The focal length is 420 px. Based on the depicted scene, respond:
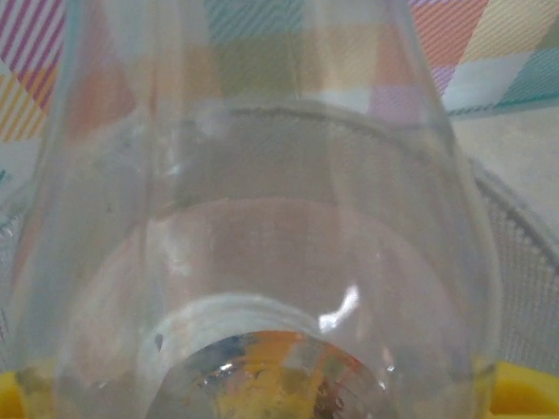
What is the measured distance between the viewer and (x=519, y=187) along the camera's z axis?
1.586ft

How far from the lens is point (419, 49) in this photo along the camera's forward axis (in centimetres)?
42.4

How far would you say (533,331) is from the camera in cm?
17.2

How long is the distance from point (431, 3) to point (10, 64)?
0.377m

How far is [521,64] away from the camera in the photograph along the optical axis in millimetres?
483

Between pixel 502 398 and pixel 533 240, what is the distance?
0.114m

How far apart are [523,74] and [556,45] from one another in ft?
0.144

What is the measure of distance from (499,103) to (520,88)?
0.093 feet

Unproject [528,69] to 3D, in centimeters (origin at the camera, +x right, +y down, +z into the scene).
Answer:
(29.3, -16.5, 49.4)

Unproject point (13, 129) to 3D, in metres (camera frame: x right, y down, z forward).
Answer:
(-0.274, -0.082, 0.413)

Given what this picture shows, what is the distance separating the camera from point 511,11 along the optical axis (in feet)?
1.338

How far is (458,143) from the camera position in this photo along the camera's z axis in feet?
1.669

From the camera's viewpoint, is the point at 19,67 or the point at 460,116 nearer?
the point at 19,67

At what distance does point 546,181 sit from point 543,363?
1.276 ft

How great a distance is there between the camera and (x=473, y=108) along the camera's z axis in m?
0.540

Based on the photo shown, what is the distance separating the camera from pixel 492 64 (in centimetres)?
47.3

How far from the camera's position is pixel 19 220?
0.573 feet

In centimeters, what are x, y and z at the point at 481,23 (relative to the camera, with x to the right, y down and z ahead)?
(19.9, -18.4, 41.4)

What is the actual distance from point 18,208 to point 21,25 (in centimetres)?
22.6
